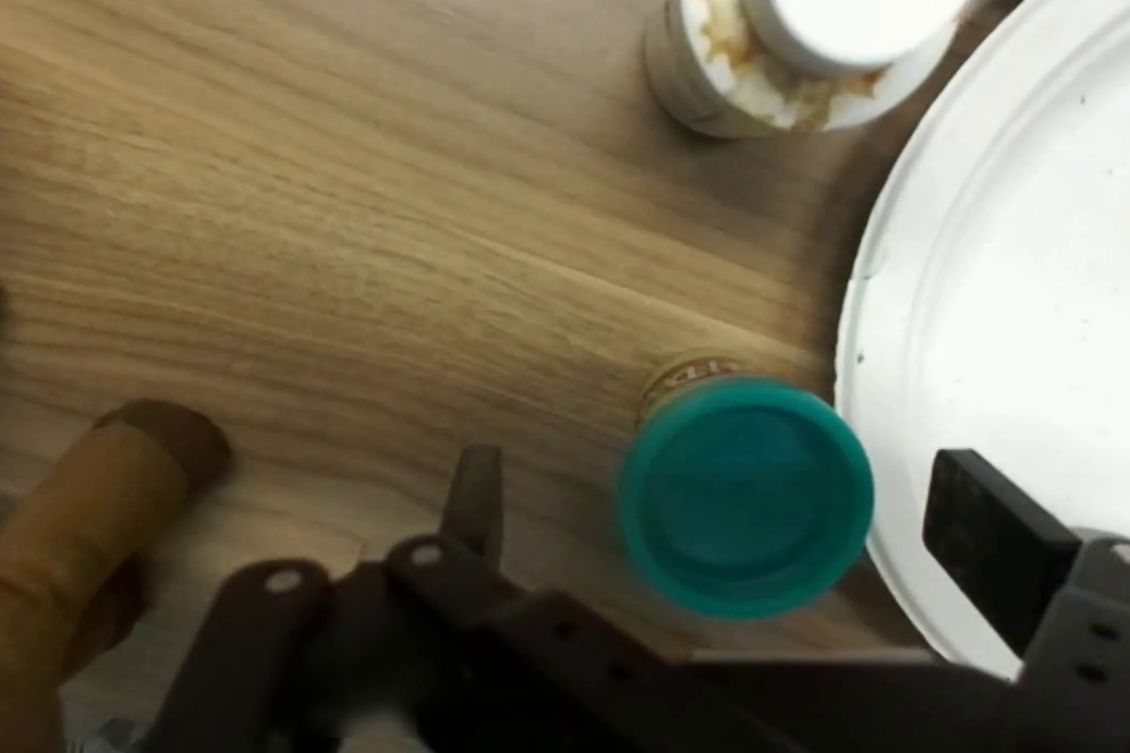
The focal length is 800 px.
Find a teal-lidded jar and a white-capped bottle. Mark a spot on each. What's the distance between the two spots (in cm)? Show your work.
Teal-lidded jar: at (745, 497), depth ≈ 17.2 cm
White-capped bottle: at (809, 61), depth ≈ 10.4 cm
Offset across the image ≈ 6.8 cm
Depth offset = 17.2 - 10.4 = 6.8 cm
Distance = √(offset across the image² + depth offset²) = √(6.8² + 6.8²) = 9.6 cm
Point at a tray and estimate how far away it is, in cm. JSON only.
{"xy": [1097, 294], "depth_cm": 20.1}
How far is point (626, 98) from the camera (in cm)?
19.1
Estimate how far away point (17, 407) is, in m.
0.213
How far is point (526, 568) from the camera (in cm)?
22.4
